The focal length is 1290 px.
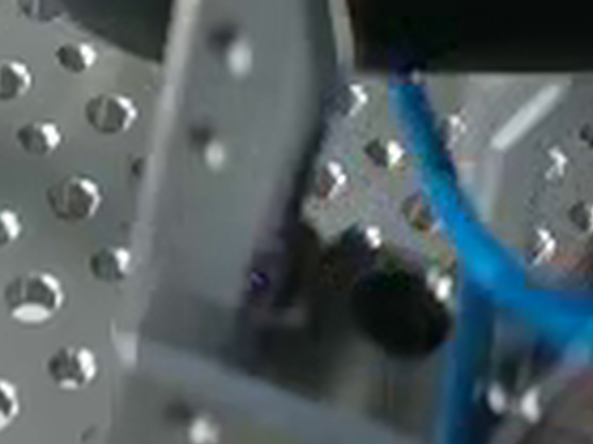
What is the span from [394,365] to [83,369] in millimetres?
139

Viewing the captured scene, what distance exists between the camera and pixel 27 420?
7.83 inches

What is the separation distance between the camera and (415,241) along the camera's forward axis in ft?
0.758

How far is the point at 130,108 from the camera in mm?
235

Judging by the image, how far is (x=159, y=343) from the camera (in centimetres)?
7.2

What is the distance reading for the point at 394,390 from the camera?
2.94 inches

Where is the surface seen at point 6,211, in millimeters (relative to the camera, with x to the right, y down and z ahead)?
(-49, -2, 218)

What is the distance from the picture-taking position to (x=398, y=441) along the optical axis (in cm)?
7.3

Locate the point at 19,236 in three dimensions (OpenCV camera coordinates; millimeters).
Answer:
(-46, 2, 216)

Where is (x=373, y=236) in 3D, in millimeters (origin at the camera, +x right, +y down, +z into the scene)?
(13, 3, 228)

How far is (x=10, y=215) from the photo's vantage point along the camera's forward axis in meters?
0.218

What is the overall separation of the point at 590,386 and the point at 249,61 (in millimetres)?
27

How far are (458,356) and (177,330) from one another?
1.7cm

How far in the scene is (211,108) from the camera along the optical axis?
61 millimetres

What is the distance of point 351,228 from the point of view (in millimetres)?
227

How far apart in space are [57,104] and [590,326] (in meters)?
0.175
